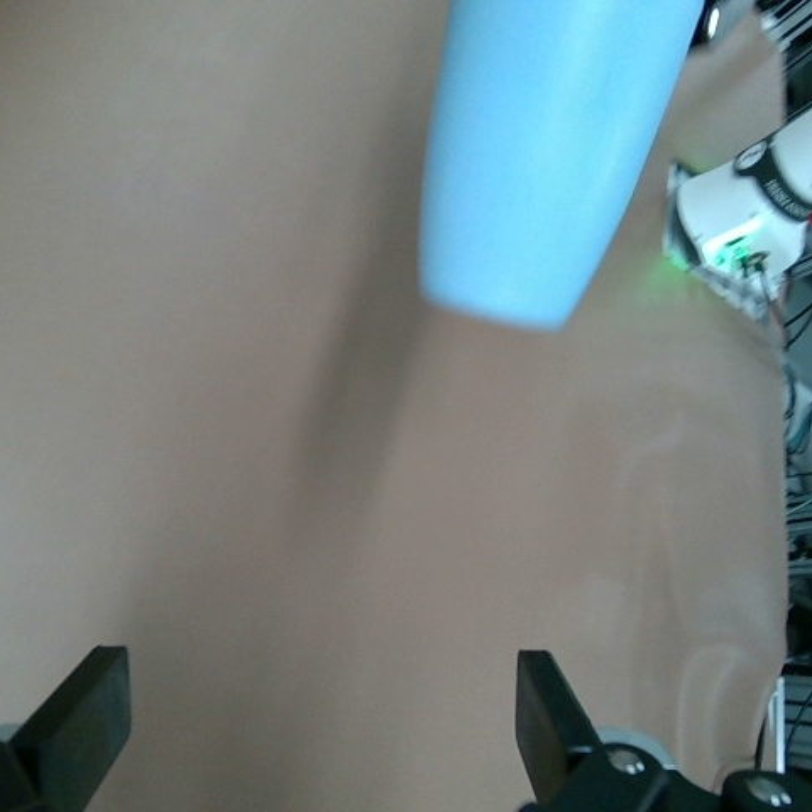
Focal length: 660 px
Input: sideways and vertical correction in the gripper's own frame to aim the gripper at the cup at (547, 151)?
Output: Move the gripper 2.2 in to the right and 5.0 in up.
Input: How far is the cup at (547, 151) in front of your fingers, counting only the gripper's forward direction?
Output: 0.5 in ahead.
